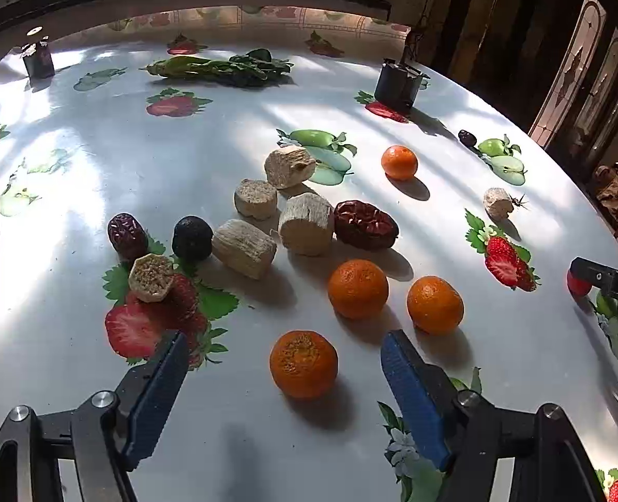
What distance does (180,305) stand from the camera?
0.161 meters

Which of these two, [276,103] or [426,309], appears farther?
[276,103]

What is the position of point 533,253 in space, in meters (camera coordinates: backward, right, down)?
(-0.253, 0.219, 0.003)

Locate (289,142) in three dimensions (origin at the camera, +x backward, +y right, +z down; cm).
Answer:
(-28.2, -1.7, -10.0)

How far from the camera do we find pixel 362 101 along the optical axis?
0.391 metres

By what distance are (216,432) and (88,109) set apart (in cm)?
36.5

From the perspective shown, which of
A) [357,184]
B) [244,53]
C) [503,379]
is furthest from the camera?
[244,53]

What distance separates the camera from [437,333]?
167 mm

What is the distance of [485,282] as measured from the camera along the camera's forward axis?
216 millimetres

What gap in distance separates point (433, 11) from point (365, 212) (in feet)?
4.892

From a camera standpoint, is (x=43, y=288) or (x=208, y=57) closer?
(x=43, y=288)

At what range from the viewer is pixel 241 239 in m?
0.167

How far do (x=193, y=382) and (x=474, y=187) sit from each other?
0.313 meters

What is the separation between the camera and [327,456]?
4.94 inches

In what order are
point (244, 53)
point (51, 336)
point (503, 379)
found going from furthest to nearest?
point (244, 53)
point (503, 379)
point (51, 336)

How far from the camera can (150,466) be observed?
105 mm

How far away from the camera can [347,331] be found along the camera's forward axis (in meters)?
0.172

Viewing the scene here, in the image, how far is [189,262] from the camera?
180 millimetres

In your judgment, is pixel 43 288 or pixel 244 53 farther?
pixel 244 53

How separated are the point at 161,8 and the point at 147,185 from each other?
1114 millimetres

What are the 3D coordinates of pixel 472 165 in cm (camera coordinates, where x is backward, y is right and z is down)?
(-33.7, 19.8, -10.2)

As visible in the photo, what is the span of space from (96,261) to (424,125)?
1.305ft

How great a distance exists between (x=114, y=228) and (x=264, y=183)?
0.338ft
